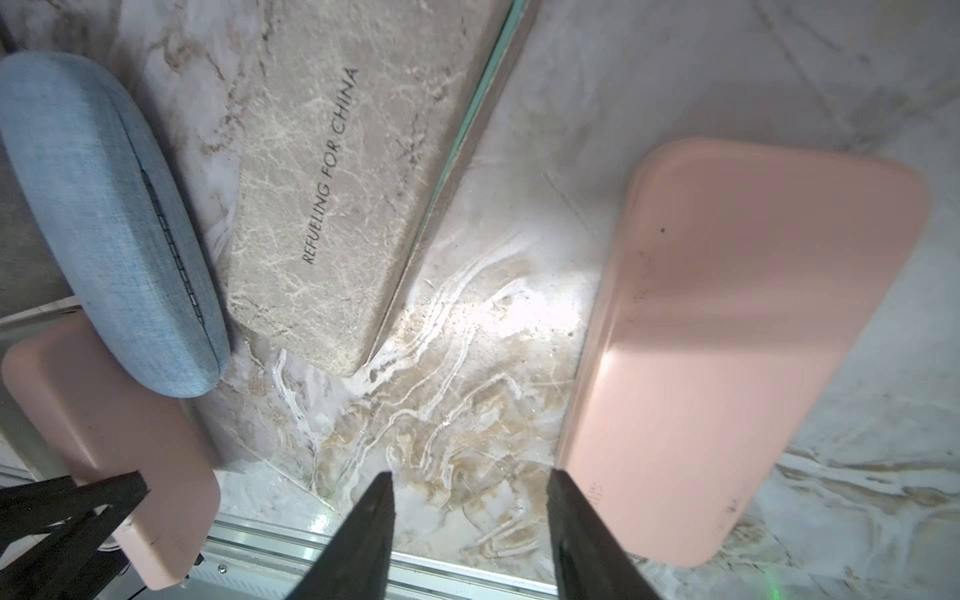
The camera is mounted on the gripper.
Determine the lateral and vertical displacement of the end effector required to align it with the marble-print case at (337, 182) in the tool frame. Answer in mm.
left by 47 mm, up by 70 mm
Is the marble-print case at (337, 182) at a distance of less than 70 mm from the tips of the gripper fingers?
no
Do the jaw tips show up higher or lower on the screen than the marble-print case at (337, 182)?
lower
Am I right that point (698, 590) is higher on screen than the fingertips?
no
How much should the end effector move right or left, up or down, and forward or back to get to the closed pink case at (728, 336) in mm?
right by 79 mm, up by 31 mm, forward by 27 mm
